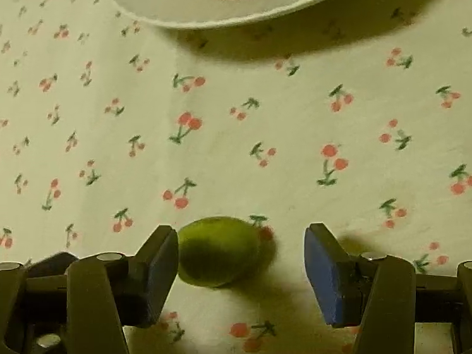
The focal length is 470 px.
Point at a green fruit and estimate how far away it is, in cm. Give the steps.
Location: (219, 250)
Opposite edges: (221, 216), (222, 287)
Size in pixels = √((222 − 221)² + (287 − 216)²) = 71 px
Actual size ≈ 2.7 cm
Depth = focal length × actual size ÷ size in pixels = 470 × 2.7 ÷ 71 = 17.9 cm
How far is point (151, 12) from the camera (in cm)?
23.8
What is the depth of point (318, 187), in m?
0.19
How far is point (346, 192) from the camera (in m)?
0.19
